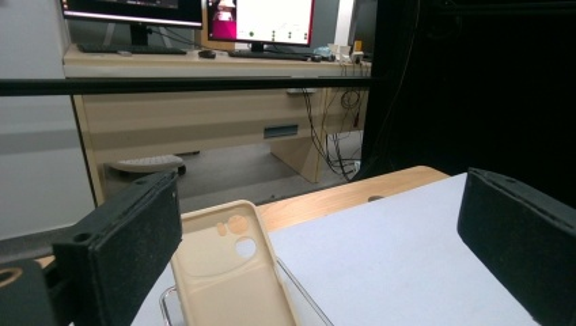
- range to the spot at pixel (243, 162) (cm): 211
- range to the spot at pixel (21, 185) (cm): 108
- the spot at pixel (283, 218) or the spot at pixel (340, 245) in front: spot at pixel (340, 245)
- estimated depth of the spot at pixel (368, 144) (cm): 163
